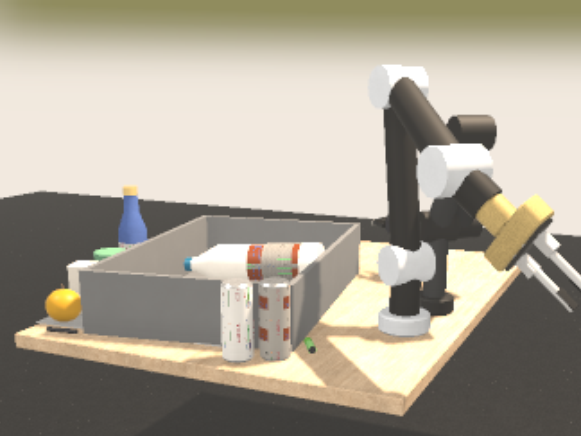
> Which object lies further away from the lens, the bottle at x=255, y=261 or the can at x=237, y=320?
The bottle.
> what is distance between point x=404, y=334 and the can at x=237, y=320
Roughly 0.33 meters.
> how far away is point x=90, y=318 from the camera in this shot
Roughly 1.45 meters.
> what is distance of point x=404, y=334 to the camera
Roughly 1.43 meters.
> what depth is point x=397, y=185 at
Roughly 1.42 meters.
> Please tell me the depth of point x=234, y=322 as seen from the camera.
Roughly 1.29 meters.
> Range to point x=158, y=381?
Roughly 2.87 meters.
